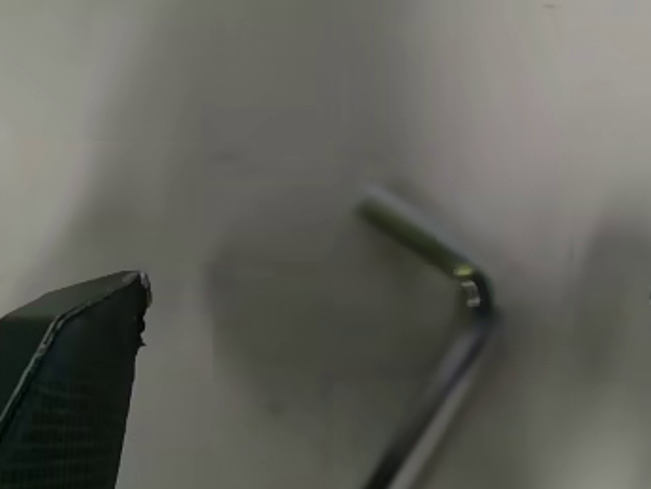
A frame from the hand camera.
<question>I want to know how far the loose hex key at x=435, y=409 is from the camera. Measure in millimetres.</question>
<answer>107mm</answer>
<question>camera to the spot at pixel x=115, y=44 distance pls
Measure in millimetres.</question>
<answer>117mm</answer>
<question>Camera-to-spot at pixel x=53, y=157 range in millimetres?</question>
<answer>116mm</answer>
